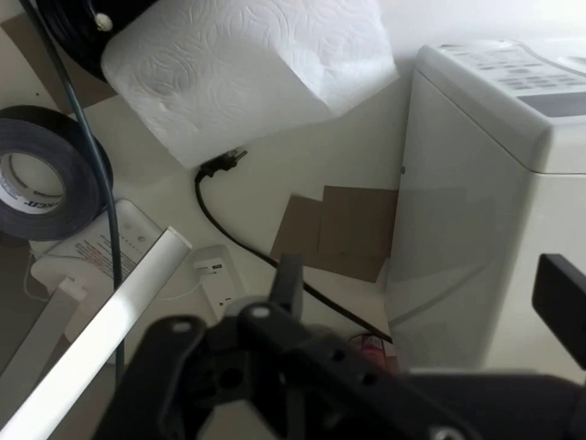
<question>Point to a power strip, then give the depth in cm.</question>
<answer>x=220, y=282, 63.4 centimeters</answer>
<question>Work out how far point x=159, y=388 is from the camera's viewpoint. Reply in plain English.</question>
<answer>9.0 centimeters or so.</answer>
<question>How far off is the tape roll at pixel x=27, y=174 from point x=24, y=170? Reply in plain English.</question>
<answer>About 0.6 centimeters, straight-line.</answer>
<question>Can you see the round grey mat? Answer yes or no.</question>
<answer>no</answer>
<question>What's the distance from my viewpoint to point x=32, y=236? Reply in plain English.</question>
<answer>57.6 centimeters, roughly.</answer>
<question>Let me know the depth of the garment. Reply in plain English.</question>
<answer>I can't see the garment here.</answer>
